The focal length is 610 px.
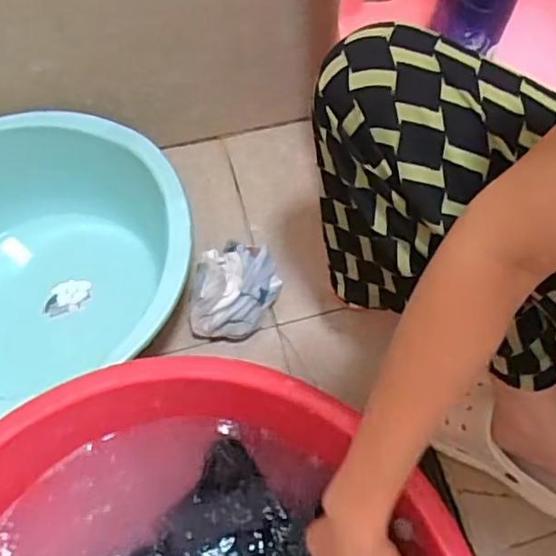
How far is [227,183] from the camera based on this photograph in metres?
0.892

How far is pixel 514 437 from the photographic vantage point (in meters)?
0.646

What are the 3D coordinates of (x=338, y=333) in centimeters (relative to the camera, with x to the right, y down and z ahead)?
(8.0, 7.0, 80.7)

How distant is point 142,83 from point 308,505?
0.549m

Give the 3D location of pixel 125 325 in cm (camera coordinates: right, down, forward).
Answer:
(-20.0, 6.0, 81.6)

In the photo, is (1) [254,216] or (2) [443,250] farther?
(1) [254,216]

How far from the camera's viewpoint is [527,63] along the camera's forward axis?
763 mm

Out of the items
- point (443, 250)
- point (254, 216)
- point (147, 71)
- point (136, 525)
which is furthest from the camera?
point (254, 216)

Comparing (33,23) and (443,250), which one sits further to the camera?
(33,23)

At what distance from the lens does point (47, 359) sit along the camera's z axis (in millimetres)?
780

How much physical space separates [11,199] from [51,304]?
14.2 cm

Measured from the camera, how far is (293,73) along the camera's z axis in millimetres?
866

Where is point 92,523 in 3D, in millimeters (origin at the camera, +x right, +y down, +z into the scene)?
(-178, 234, 612)

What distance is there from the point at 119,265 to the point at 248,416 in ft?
1.002

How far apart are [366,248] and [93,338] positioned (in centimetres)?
39.5

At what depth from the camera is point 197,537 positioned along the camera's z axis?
0.607 metres

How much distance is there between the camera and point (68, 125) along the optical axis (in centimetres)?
74.4

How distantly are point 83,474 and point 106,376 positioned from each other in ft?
0.407

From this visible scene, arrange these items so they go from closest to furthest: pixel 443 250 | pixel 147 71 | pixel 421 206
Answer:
pixel 443 250 → pixel 421 206 → pixel 147 71

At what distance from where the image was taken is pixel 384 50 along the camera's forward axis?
424 mm

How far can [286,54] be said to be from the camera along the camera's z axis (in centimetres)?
82.9

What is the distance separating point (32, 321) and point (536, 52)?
72.5 cm

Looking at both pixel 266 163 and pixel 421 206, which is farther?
pixel 266 163
